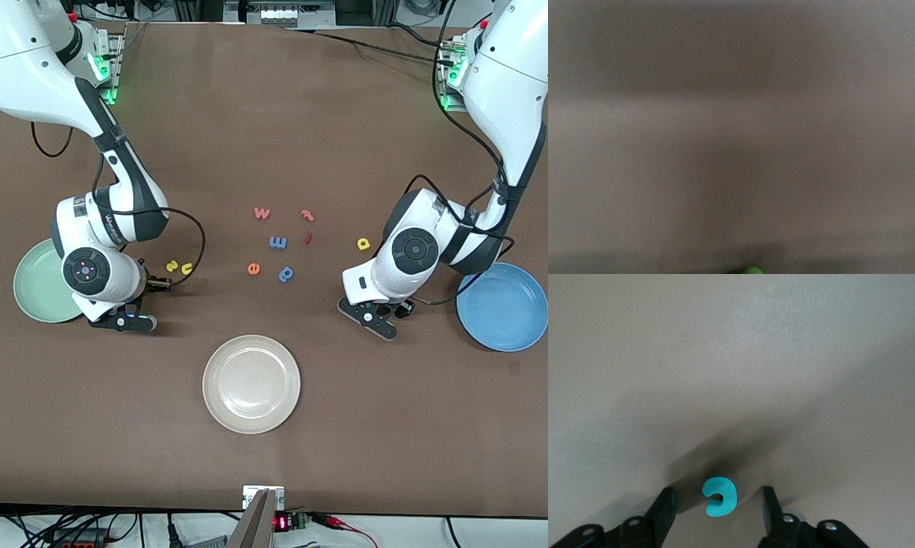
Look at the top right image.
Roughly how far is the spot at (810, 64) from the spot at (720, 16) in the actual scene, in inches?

1.2 in

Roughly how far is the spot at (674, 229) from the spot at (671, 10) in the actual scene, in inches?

2.9 in

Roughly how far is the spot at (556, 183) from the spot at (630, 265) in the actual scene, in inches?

1.5 in

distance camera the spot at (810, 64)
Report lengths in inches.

5.1 in

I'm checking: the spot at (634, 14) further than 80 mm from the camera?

Yes

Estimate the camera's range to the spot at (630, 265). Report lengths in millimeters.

156 mm

